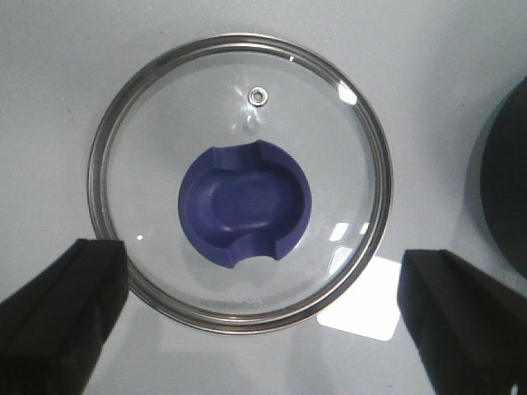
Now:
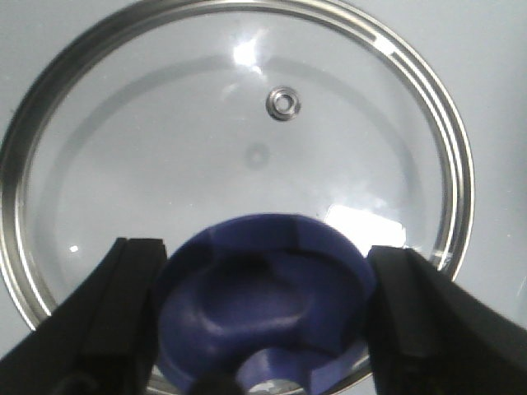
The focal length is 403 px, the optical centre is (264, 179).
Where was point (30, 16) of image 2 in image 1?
[85, 45]
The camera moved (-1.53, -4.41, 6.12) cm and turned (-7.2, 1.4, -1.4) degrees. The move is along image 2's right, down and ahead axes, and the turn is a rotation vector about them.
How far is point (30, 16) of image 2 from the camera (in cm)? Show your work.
Match in image 1: (85, 45)
Lens distortion: small
With the camera's turn undone = (85, 45) rotated by (7.2, -1.4, 1.4) degrees = (67, -21)
Shift in x = 67 − 30 = 37 px
Pixels from centre = 67 − 264 = -197 px
Depth = (focal length × move right − pixels from centre × move ahead) ÷ shift = (403 × (-1.53) − (-197) × 6.12) ÷ 37 = (-616.59 − (-1205.64)) ÷ 37 = 589.05 ÷ 37 = 15.9 cm
